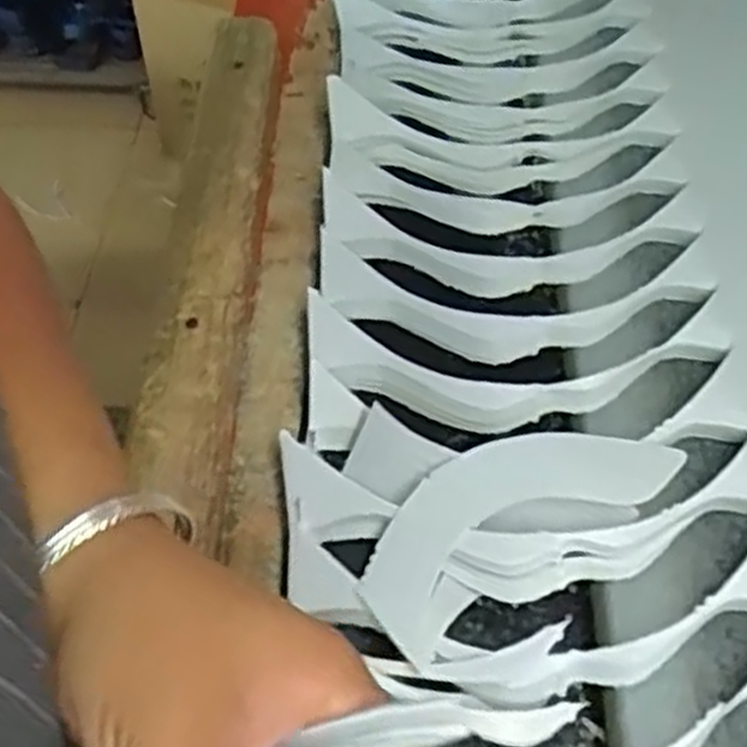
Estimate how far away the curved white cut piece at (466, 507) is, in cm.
38.7
